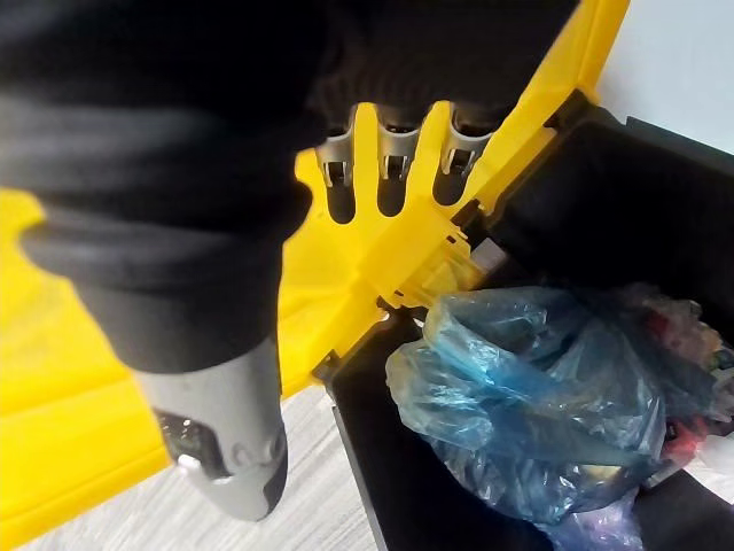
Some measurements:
Q: please estimate depth for pixel (708, 192)
A: Approx. 22.0 centimeters
Q: Is pixel (481, 109) located more distant from the camera compared to pixel (135, 185)? (Y/N)
A: Y
Q: Could you estimate how far pixel (24, 323) is from the camera?
A: Approx. 15.9 centimeters
Q: Would you say pixel (202, 465) sits under 3 centimeters away from the camera? (Y/N)
A: N
Q: Find the depth of pixel (419, 91).
A: Approx. 7.9 centimeters
Q: How far off is pixel (141, 313) from whoever took this picture?
A: Approx. 6.1 centimeters
